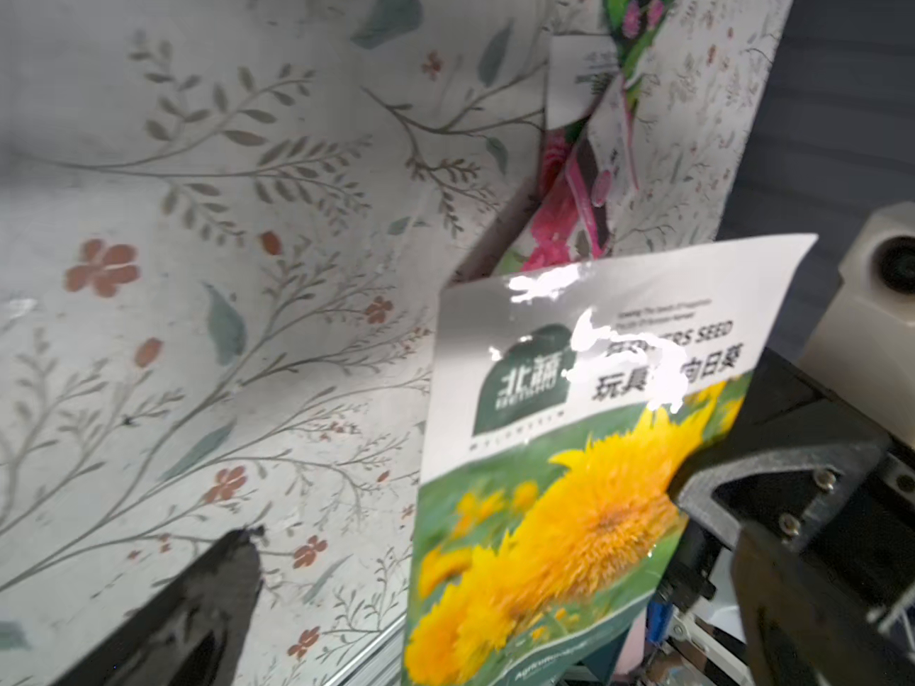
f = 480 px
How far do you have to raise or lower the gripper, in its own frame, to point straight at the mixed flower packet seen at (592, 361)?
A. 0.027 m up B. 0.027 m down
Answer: A
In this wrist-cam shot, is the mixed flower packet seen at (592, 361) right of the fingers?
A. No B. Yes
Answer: B
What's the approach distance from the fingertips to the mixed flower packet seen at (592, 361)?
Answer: 0.023 m.
